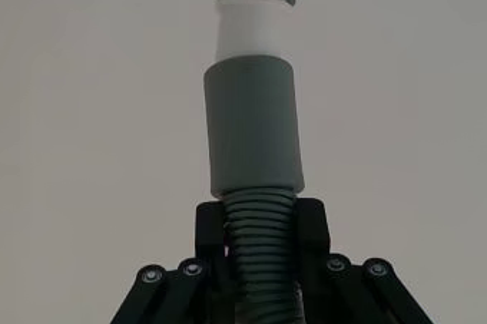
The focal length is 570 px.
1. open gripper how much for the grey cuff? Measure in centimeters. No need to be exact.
3cm
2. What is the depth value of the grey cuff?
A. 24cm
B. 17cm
B
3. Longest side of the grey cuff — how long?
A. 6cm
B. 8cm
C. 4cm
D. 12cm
C
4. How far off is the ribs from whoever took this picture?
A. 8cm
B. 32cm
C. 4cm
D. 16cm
D
